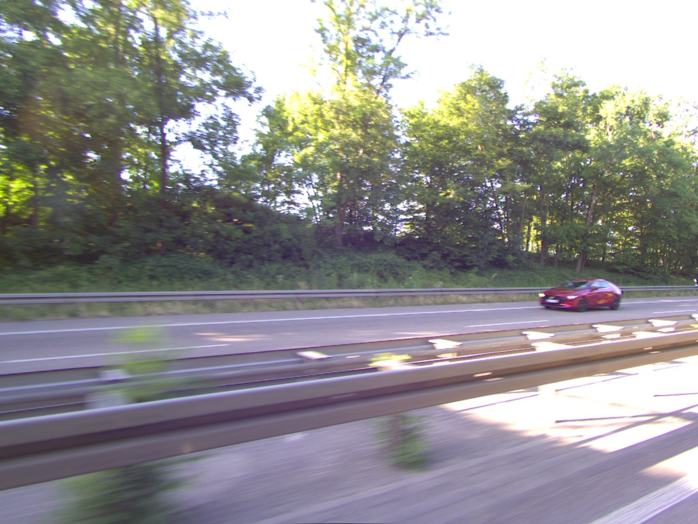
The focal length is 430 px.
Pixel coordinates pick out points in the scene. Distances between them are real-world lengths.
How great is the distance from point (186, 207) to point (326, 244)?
26.0ft

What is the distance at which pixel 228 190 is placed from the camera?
19.9 meters

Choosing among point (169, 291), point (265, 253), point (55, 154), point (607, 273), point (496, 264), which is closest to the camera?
point (169, 291)

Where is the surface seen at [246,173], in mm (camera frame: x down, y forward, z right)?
(-4064, 20475, -4884)

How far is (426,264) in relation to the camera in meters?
26.6

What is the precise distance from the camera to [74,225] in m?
17.0

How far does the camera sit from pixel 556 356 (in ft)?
13.0

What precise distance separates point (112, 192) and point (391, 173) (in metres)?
14.5

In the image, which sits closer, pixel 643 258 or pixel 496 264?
pixel 496 264

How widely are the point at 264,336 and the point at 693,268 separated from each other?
51561 millimetres

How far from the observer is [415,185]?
2746 cm

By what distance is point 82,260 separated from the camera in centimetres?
1803

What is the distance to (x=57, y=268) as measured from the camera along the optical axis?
16649mm

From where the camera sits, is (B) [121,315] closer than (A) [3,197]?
Yes

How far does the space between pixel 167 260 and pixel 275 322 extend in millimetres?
8771

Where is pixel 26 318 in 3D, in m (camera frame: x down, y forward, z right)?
(1.56, 12.15, -9.21)

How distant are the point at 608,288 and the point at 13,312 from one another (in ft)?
77.2

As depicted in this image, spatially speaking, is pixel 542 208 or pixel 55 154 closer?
pixel 55 154

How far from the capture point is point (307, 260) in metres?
22.3

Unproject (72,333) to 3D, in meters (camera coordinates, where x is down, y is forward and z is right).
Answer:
(1.65, 10.19, -6.61)

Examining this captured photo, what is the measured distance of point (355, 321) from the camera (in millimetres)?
13334

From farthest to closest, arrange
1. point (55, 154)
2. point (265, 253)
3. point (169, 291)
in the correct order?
point (265, 253), point (55, 154), point (169, 291)

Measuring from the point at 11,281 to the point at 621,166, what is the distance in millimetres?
38057
